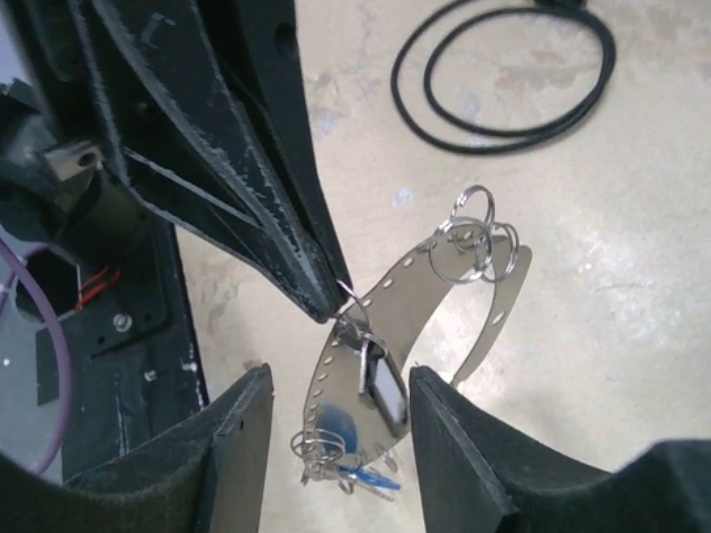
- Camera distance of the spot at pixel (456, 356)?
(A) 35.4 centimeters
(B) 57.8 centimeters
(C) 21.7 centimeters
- (A)
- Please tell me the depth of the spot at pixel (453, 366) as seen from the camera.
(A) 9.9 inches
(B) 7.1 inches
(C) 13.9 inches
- (C)
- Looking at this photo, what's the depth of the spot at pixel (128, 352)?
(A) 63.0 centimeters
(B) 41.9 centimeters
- (B)
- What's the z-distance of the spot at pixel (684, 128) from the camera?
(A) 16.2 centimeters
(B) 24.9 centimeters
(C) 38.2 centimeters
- (C)
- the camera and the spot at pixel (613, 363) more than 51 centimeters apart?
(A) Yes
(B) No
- (B)
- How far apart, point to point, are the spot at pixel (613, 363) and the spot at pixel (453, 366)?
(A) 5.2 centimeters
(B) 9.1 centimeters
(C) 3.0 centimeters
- (B)
